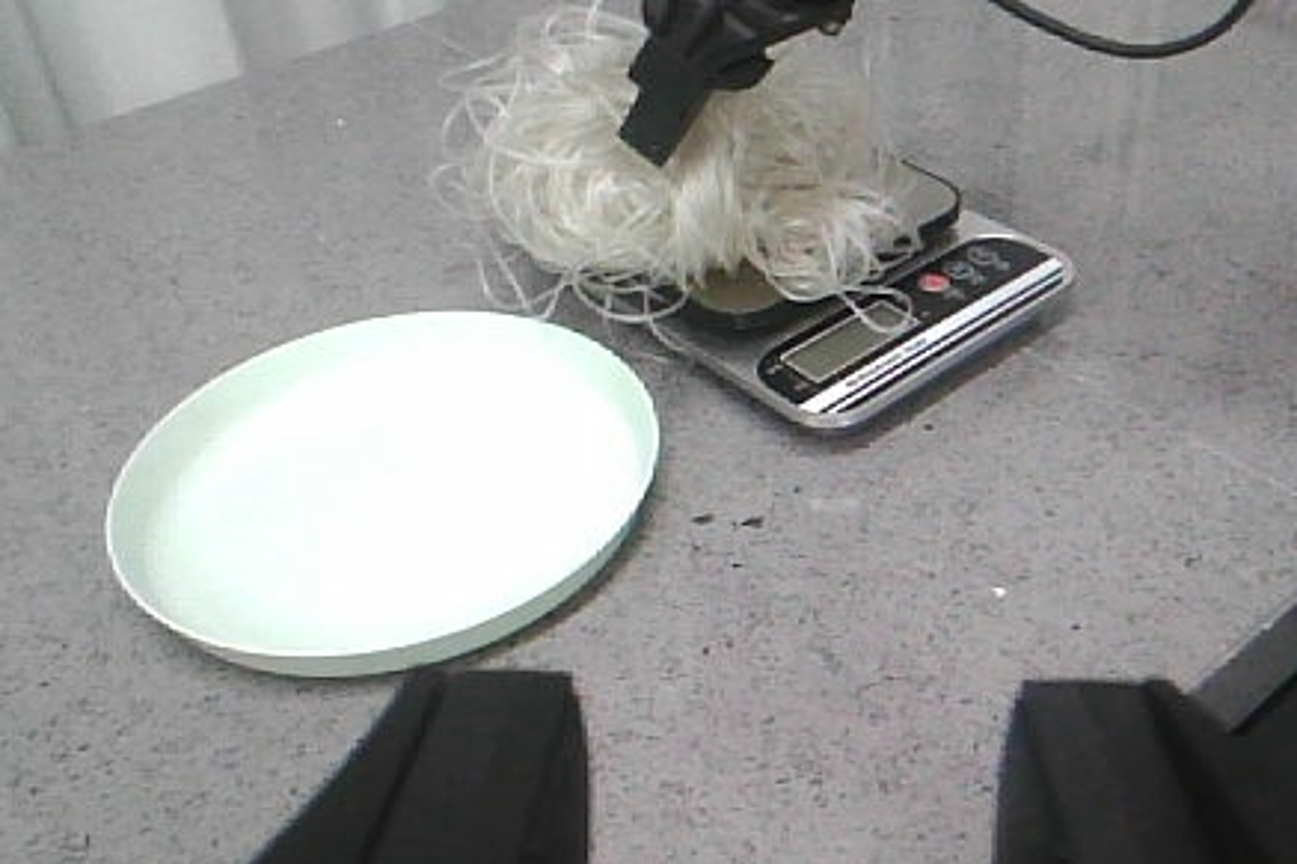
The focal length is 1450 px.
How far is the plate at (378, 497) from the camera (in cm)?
46.3
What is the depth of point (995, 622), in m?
0.455
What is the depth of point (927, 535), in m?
0.489
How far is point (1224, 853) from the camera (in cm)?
9.2
